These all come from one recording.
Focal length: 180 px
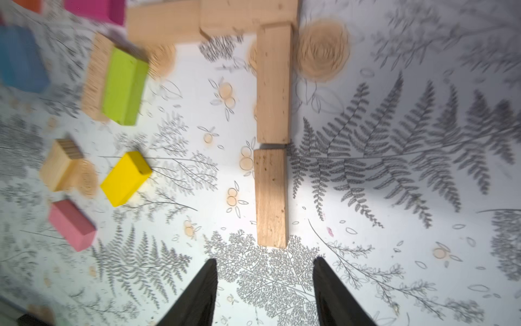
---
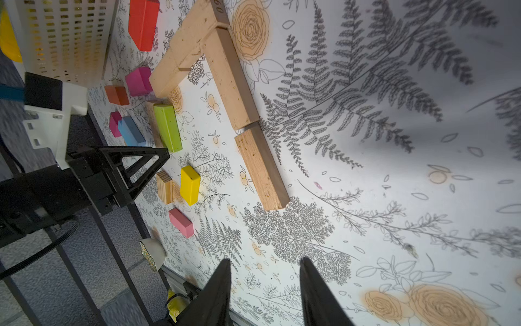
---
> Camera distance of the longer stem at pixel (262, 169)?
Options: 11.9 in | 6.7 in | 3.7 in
6.7 in
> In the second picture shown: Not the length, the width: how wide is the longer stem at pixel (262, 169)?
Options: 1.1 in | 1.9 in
1.1 in
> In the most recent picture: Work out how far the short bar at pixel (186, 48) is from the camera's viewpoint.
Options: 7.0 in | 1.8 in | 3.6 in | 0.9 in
7.0 in
